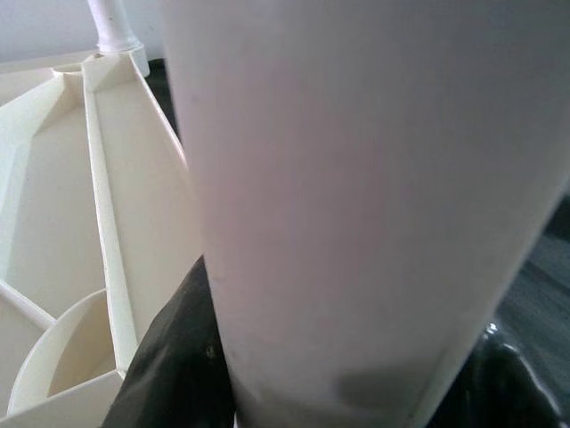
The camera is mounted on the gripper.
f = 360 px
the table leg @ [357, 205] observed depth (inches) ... 2
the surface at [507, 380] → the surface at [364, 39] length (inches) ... 2
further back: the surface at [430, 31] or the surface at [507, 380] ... surface at [507, 380]
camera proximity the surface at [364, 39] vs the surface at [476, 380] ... surface at [364, 39]
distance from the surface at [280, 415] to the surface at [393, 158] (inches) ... 2
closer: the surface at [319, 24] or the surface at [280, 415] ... surface at [319, 24]
